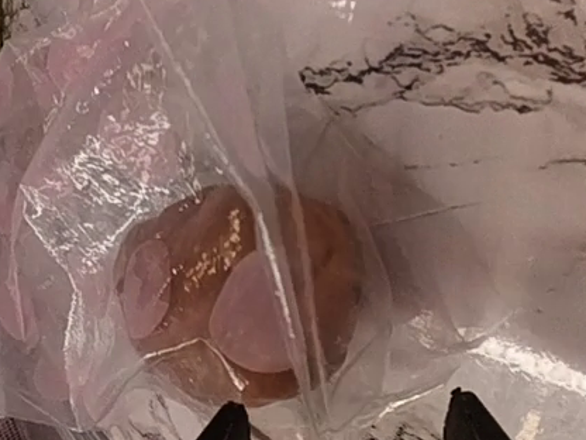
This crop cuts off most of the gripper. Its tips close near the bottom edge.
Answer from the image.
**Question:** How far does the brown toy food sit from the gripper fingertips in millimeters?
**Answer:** 39

